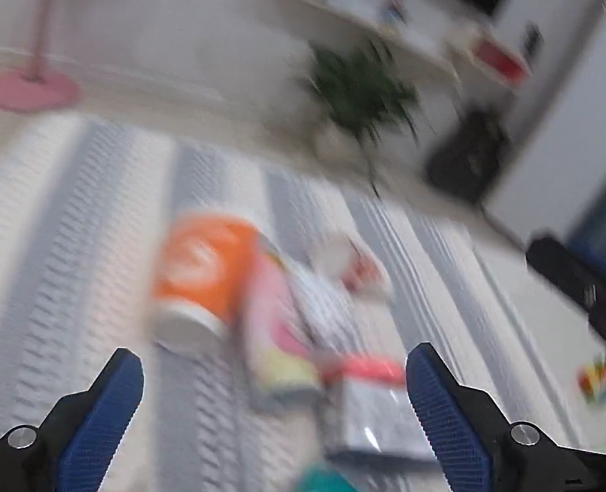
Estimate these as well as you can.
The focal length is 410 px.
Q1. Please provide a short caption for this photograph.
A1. Blurred household items on a striped cloth

Q2. Please determine how far apart pixel (39, 356) and the point at (353, 261) are.
A2. Around 290 mm.

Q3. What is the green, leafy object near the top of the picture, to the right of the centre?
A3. It is a plant.

Q4. what's the real distance pixel (236, 61) to pixel (450, 324)
A4. Around 1400 mm.

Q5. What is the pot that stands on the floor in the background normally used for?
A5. It is normally used for holding a growing plant.

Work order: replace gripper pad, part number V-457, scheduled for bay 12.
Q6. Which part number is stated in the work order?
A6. V-457

Q7. Quick sanity check: pixel (27, 217) more than 210 mm out from the camera? (Y/N)
A7. Y.

